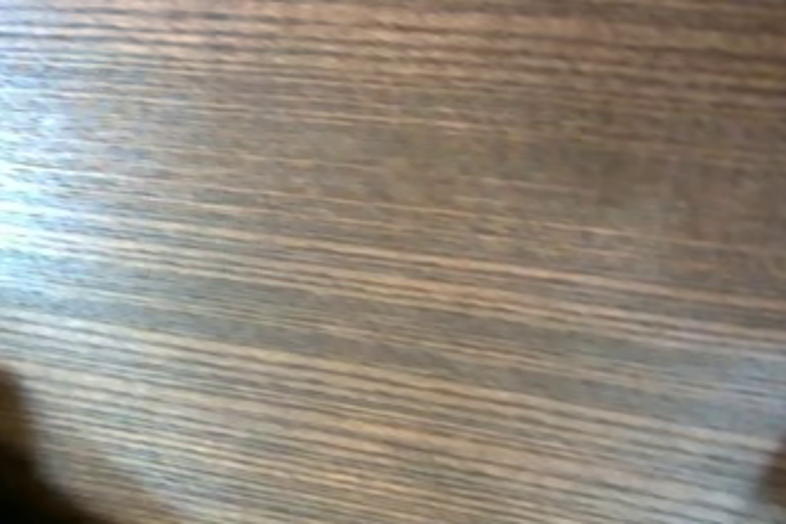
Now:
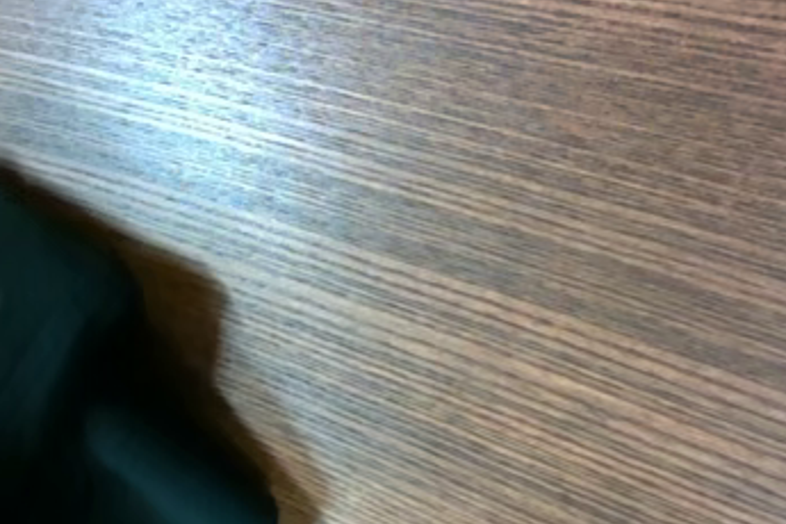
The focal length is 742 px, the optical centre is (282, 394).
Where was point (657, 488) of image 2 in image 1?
[75, 431]
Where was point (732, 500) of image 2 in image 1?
[128, 425]
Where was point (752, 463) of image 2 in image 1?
[129, 391]
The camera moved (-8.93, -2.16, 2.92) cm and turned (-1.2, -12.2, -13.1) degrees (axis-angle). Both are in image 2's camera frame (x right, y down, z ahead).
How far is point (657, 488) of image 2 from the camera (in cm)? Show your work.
In image 1: (75, 431)
Lens distortion: small
Without the rotation = (75, 431) rotated by (1.2, 12.2, 13.1) degrees = (236, 386)
Parallax in x = 236 − 657 = -421 px
Pixels from centre = 236 − 282 = -46 px
Depth = (focal length × move right − pixels from centre × move ahead) ÷ parallax = (742 × (-8.93) − (-46) × 2.92) ÷ (-421) = (-6626.06 − (-134.32)) ÷ (-421) = -6491.74 ÷ (-421) = 15.4 cm
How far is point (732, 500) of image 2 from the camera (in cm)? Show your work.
In image 1: (128, 425)
Lens distortion: small
Without the rotation = (128, 425) rotated by (1.2, 12.2, 13.1) degrees = (286, 392)
Parallax in x = 286 − 732 = -446 px
Pixels from centre = 286 − 282 = 4 px
Depth = (focal length × move right − pixels from centre × move ahead) ÷ parallax = (742 × (-8.93) − 4 × 2.92) ÷ (-446) = (-6626.06 − 11.68) ÷ (-446) = -6637.74 ÷ (-446) = 14.9 cm
